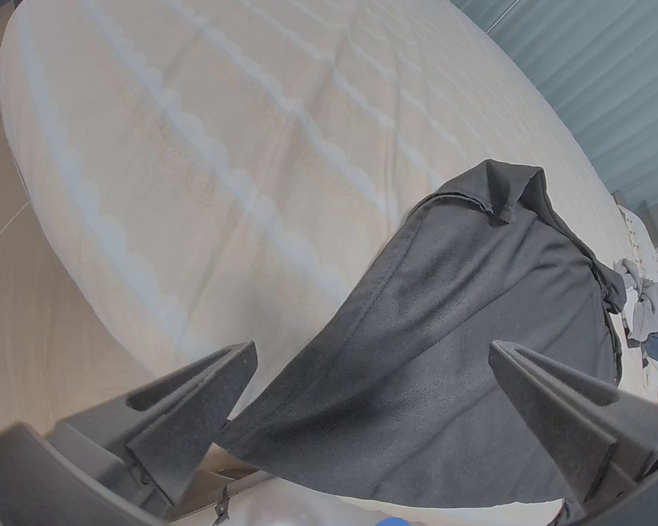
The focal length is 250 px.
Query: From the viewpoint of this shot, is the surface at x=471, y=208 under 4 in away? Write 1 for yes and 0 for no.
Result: 0
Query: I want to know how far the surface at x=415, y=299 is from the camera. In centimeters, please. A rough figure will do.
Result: About 16 cm from the camera.
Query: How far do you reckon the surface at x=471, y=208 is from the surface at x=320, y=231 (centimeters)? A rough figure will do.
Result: Looks like 16 cm.
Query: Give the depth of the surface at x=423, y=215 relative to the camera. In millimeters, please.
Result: Maybe 185 mm.
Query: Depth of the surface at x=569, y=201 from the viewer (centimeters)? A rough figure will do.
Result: 37 cm, roughly.
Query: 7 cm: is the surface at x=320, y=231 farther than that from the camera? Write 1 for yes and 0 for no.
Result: 1
